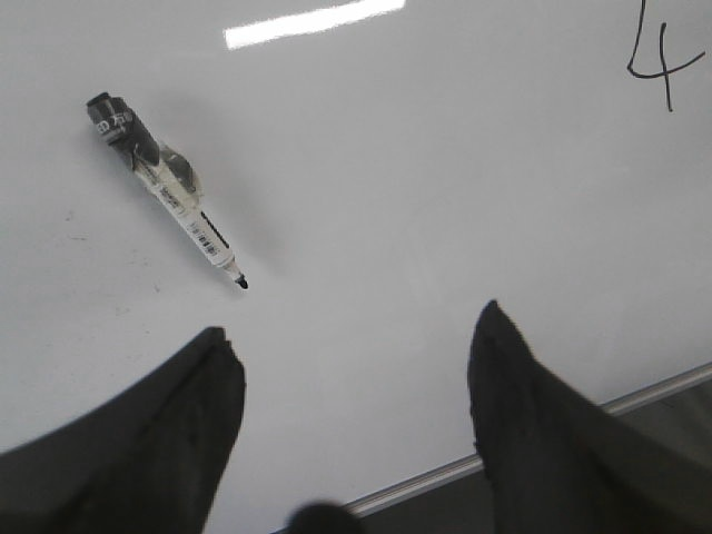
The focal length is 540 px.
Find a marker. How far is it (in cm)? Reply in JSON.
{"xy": [161, 169], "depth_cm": 29.9}
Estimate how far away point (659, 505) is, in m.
0.061
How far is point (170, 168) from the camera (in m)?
0.304
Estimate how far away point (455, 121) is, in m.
0.365
